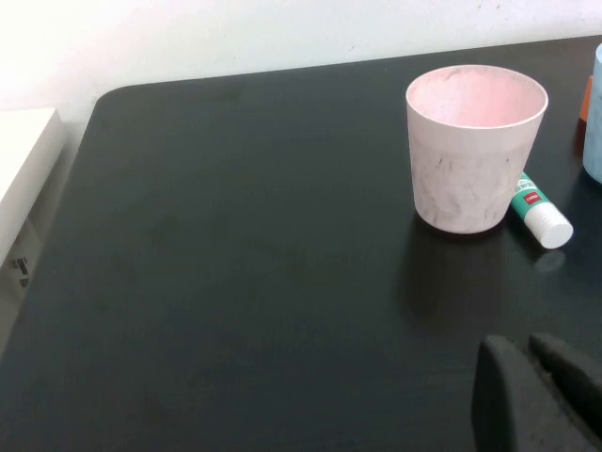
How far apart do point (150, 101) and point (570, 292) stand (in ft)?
1.425

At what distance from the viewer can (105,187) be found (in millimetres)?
468

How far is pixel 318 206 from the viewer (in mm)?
428

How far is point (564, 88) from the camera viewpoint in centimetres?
54.9

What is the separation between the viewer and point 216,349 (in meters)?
0.327

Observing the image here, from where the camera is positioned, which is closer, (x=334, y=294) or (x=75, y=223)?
(x=334, y=294)

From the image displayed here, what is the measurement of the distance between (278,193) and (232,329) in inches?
5.51

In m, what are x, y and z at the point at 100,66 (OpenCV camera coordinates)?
(-0.214, -0.175, 0.608)

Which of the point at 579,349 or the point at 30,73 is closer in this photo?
the point at 579,349

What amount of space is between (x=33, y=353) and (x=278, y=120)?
0.301 meters

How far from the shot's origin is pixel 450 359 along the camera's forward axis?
311 millimetres

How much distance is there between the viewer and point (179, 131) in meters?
0.534

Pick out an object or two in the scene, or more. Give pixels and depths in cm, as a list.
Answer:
- white ledge [23, 165]: 51.1 cm

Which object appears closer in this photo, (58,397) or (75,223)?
(58,397)

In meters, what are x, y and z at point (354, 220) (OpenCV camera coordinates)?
(0.037, -0.008, 0.412)

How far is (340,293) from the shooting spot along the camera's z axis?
0.355 meters

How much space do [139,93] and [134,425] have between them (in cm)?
40.5

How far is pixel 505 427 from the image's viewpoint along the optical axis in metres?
0.090
